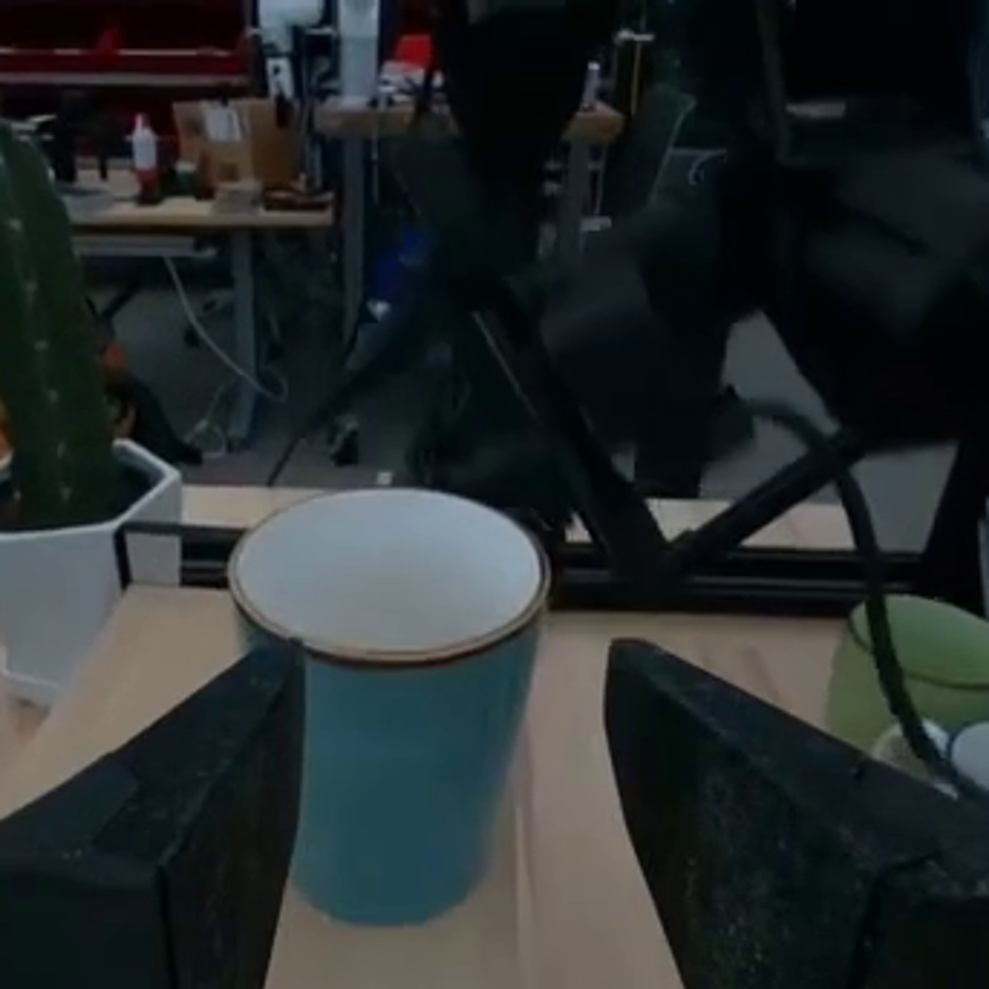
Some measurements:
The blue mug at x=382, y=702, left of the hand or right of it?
Left.

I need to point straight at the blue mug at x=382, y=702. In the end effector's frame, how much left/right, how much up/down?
1.2cm left; 6.9cm down.

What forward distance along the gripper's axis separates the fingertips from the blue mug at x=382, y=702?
About 11.4cm.

